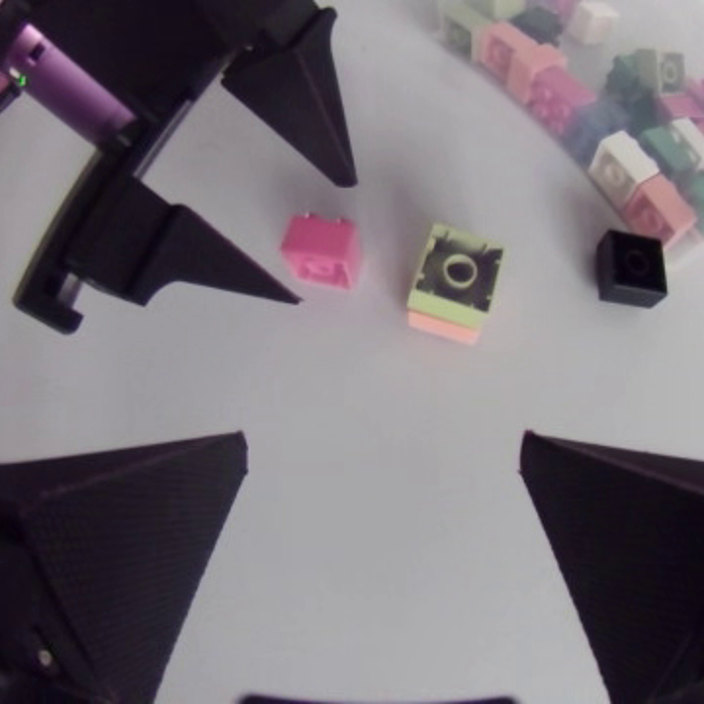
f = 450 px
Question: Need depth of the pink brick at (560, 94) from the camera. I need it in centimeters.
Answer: 21.5 cm

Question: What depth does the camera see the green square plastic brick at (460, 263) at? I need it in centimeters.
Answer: 17.5 cm

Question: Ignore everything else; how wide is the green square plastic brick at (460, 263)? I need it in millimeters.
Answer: 30 mm

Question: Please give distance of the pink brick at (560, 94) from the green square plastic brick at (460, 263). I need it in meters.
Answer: 0.133 m

